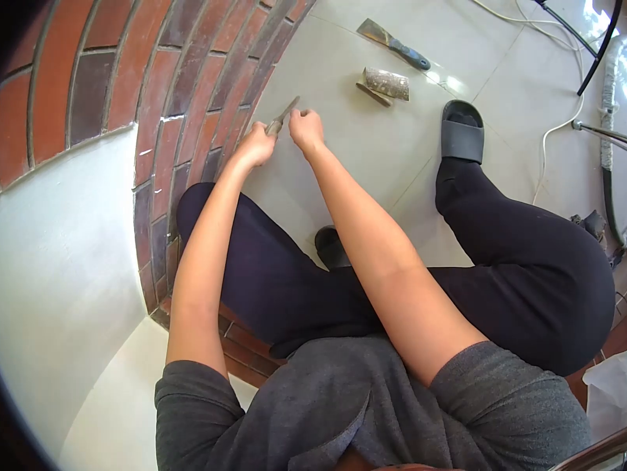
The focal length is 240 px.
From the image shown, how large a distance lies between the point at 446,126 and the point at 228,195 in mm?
493

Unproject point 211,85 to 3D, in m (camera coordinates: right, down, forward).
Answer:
(-0.210, -0.289, 0.378)

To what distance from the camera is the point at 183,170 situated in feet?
1.598

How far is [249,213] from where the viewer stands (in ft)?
1.520

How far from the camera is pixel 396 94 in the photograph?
1.535 feet

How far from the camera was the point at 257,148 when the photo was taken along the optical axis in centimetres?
39.2

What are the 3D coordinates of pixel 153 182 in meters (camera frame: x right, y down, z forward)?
(-0.327, -0.101, 0.401)

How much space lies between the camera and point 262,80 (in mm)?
527

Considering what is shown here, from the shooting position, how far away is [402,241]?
30.1 cm

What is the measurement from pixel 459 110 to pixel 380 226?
386 mm

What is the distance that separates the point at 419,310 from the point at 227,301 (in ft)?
1.182

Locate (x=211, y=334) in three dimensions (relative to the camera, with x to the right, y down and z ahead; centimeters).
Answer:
(-15.3, 14.5, 31.1)

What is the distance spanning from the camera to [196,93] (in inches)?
13.99

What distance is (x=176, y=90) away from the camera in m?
0.301

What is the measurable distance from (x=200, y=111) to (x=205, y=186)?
0.163 metres

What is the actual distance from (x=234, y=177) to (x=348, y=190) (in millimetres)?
185

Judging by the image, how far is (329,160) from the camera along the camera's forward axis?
386mm
